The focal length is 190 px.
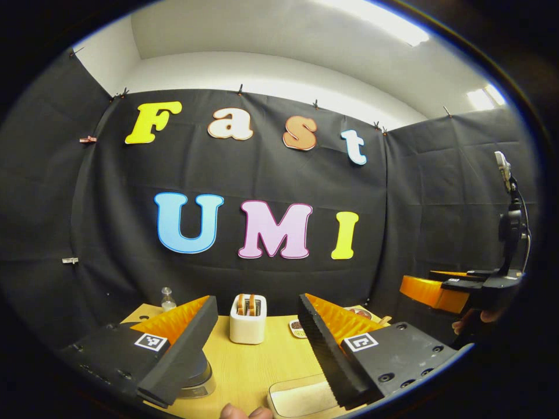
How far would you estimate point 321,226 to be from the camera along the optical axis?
3.126ft

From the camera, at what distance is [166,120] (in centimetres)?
79.8

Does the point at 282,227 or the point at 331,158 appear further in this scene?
the point at 331,158

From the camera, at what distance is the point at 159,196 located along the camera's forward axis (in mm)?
748

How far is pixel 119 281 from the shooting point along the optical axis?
61.2 centimetres

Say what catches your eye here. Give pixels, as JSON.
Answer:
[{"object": "pale wooden table", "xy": [258, 361]}]

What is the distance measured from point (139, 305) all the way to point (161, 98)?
1.374 meters

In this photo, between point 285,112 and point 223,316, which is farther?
point 285,112

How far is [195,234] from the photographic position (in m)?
0.787

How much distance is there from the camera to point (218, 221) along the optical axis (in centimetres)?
82.4

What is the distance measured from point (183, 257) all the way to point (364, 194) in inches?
40.65

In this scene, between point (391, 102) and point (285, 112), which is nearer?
point (285, 112)

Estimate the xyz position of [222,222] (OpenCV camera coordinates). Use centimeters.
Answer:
(-26.0, 6.4, 82.9)

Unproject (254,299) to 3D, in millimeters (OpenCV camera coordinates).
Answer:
(-82, 357, 582)

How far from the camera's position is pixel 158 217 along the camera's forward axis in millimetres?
738

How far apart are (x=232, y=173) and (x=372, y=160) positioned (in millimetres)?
857

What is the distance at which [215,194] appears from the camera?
83.3 centimetres

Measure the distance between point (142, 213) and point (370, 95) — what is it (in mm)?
2073
